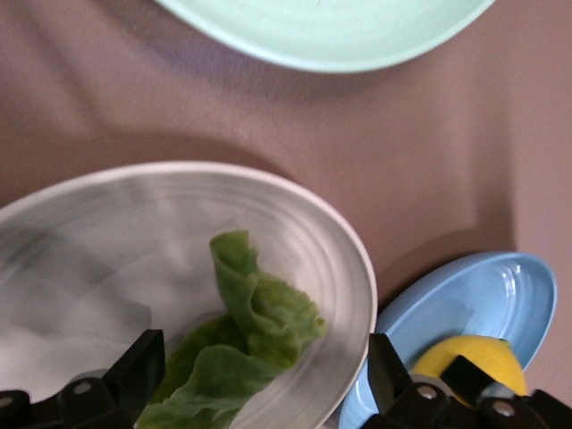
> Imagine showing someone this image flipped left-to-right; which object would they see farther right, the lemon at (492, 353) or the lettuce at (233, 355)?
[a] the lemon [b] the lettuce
b
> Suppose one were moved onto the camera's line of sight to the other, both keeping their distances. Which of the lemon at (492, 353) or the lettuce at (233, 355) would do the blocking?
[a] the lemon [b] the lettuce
b
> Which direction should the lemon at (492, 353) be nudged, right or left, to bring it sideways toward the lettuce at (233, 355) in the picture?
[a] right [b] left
b
